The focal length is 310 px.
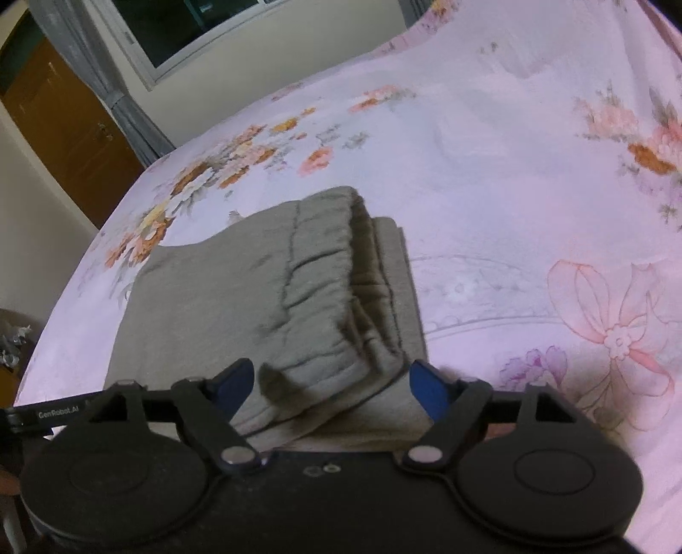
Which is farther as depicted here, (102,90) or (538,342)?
(102,90)

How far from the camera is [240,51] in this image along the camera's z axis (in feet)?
4.576

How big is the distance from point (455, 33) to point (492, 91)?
30.4 cm

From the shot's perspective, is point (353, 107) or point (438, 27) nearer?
point (353, 107)

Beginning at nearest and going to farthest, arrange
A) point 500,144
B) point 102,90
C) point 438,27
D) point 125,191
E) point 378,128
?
1. point 500,144
2. point 378,128
3. point 438,27
4. point 102,90
5. point 125,191

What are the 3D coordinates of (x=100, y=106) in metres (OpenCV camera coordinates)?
(-1.550, -1.209, 1.427)

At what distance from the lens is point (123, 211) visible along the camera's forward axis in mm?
858

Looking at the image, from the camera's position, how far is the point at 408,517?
41 millimetres

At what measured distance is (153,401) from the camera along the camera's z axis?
77 millimetres

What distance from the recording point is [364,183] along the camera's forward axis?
1.071 feet

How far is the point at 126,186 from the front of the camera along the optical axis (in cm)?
189.9

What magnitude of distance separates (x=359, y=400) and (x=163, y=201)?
27.97 inches

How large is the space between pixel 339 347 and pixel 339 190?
128 mm

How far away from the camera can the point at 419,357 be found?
0.178 m

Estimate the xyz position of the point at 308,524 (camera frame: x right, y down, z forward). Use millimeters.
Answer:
(-4, 37, 40)

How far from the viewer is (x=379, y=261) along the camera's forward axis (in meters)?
0.220

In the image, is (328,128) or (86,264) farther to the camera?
(86,264)

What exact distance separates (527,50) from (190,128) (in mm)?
1934

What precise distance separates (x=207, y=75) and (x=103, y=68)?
712mm

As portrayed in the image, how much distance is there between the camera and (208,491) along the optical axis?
0.146ft

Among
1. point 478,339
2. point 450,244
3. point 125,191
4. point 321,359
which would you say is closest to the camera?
point 321,359

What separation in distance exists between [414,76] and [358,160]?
0.998 feet

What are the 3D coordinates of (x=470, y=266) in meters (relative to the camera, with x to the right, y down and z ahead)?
(0.096, -0.015, 0.207)
